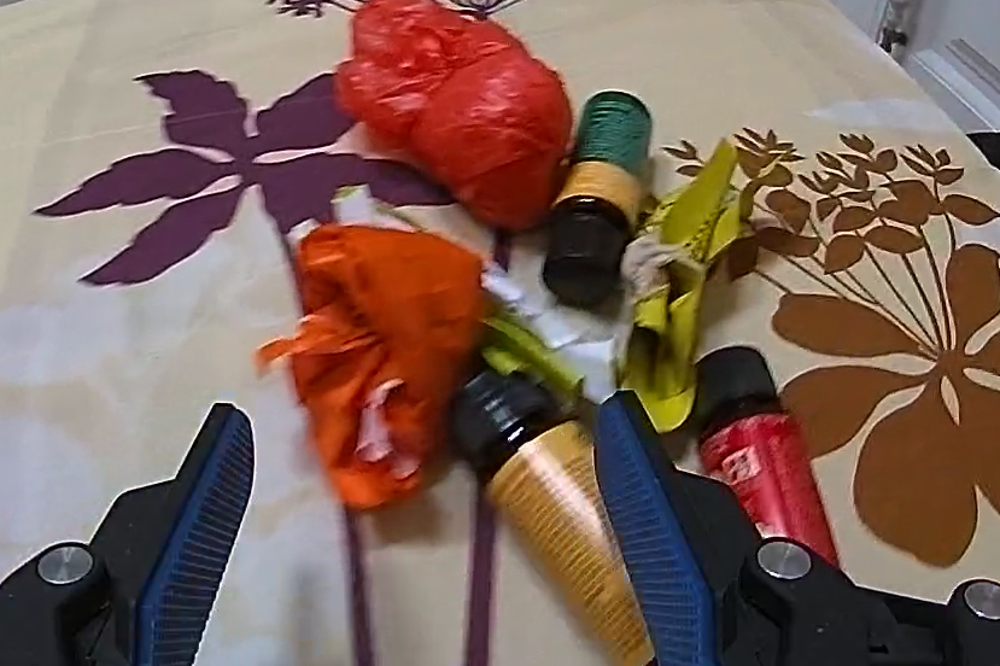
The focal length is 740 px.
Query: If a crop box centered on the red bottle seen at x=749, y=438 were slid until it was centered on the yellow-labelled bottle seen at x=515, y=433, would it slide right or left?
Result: left
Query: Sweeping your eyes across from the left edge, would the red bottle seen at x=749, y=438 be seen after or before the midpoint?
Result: after
